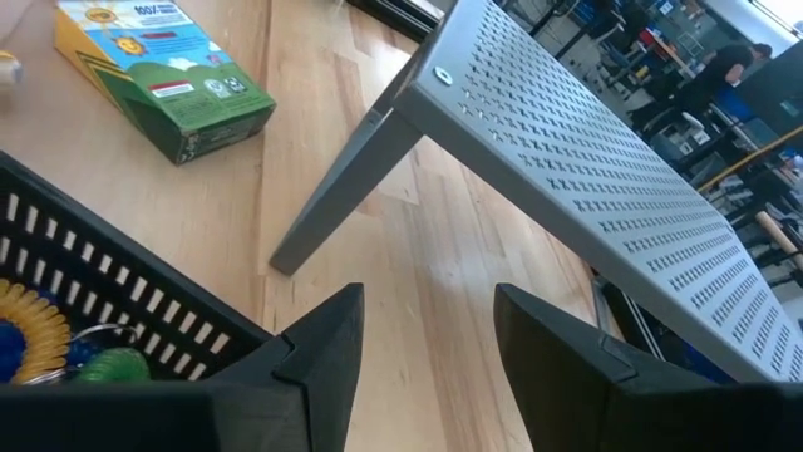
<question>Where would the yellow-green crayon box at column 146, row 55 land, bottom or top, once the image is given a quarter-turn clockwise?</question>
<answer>Top.</answer>
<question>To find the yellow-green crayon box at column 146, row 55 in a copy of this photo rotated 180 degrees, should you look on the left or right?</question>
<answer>Right.</answer>
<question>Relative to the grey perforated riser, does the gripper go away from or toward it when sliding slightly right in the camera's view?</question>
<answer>Toward.</answer>
